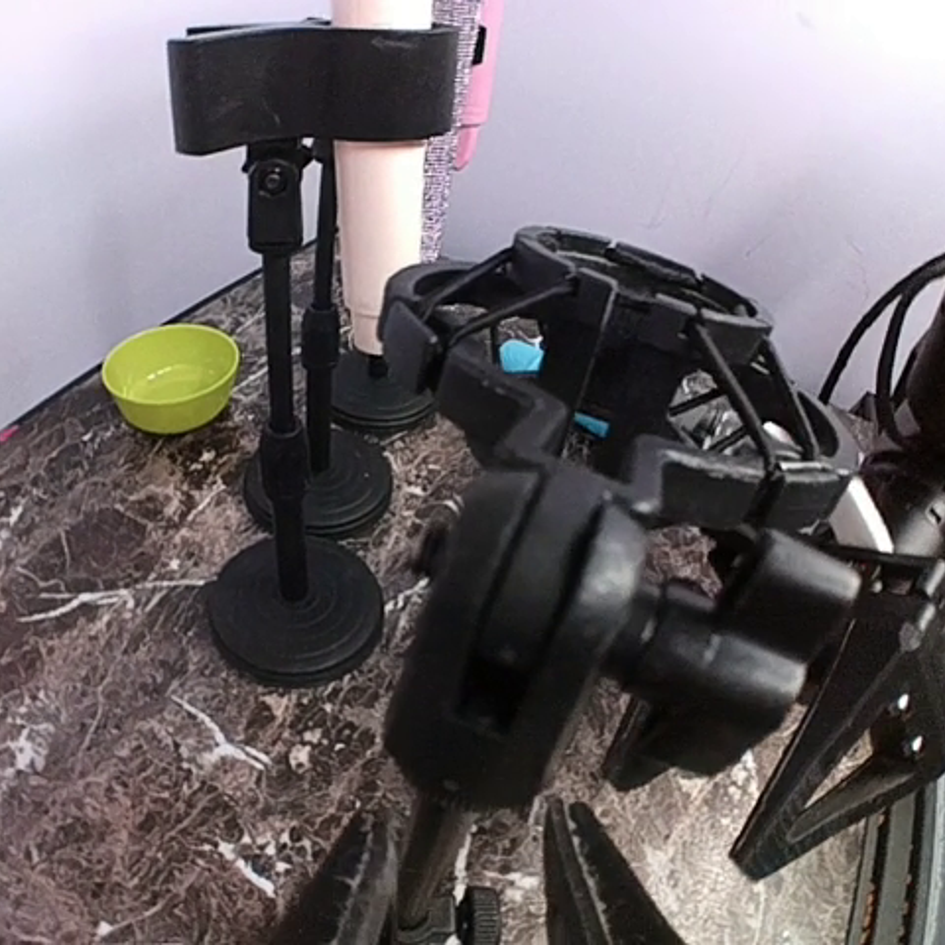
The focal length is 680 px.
**With fingertips that can travel 7 inches in a straight line, would the gripper fail to reach the stand near <351, 477>? Reply YES or NO.**
YES

**Seen in this image, does the gripper lie left or right of the cream microphone near <378, 176>?**
right

**The cream microphone near <378, 176> is fixed. To meet it, should the stand near <351, 477> go farther from the camera or closer to the camera? Reply with one of those two words.**
closer

**Which way in the image, up or down, should the robot move the stand near <351, 477> to put it at the cream microphone near <378, 176>?**
up

